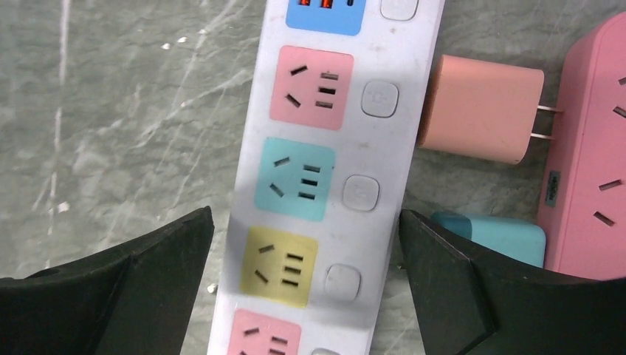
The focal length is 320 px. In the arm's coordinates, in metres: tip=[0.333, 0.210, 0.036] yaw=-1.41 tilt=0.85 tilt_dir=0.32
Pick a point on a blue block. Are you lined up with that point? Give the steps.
Blue block: at (494, 237)
Where the gripper would land if lowered vertically: (306, 216)
Offset right in the picture ≈ 0.083 m
Offset up in the picture ≈ -0.008 m
Picture right, in the arm's axes = (cos(yaw), sin(yaw)) = (cos(-1.41), sin(-1.41)) = (0.160, -0.987)
Picture up, in the arm's axes = (-sin(yaw), cos(yaw)) = (0.987, 0.160)
Move = offset right * picture right + offset up * picture up = 0.083 * (0.160, -0.987) + (-0.008) * (0.987, 0.160) = (0.005, -0.083) m
New position = tip + move = (0.333, 0.210) + (0.005, -0.083) = (0.338, 0.127) m
Distance to move = sqrt(0.005^2 + (-0.083)^2) = 0.083 m
Lined up (within 0.02 m)? 0.083 >= 0.02, so no
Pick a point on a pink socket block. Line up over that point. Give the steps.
Pink socket block: at (590, 170)
Where the gripper would land if lowered vertically: (306, 216)
Offset right in the picture ≈ 0.116 m
Offset up in the picture ≈ 0.021 m
Picture right, in the arm's axes = (cos(yaw), sin(yaw)) = (cos(-1.41), sin(-1.41)) = (0.160, -0.987)
Picture up, in the arm's axes = (-sin(yaw), cos(yaw)) = (0.987, 0.160)
Move = offset right * picture right + offset up * picture up = 0.116 * (0.160, -0.987) + 0.021 * (0.987, 0.160) = (0.039, -0.111) m
New position = tip + move = (0.333, 0.210) + (0.039, -0.111) = (0.372, 0.099) m
Distance to move = sqrt(0.039^2 + (-0.111)^2) = 0.118 m
Lined up before the move (within 0.02 m)? 0.118 >= 0.02, so no
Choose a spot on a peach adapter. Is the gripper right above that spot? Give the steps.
Peach adapter: at (480, 109)
Where the gripper would land if lowered vertically: (306, 216)
Offset right in the picture ≈ 0.074 m
Offset up in the picture ≈ 0.047 m
Picture right, in the arm's axes = (cos(yaw), sin(yaw)) = (cos(-1.41), sin(-1.41)) = (0.160, -0.987)
Picture up, in the arm's axes = (-sin(yaw), cos(yaw)) = (0.987, 0.160)
Move = offset right * picture right + offset up * picture up = 0.074 * (0.160, -0.987) + 0.047 * (0.987, 0.160) = (0.058, -0.066) m
New position = tip + move = (0.333, 0.210) + (0.058, -0.066) = (0.391, 0.144) m
Distance to move = sqrt(0.058^2 + (-0.066)^2) = 0.088 m
Lined up (within 0.02 m)? 0.088 >= 0.02, so no
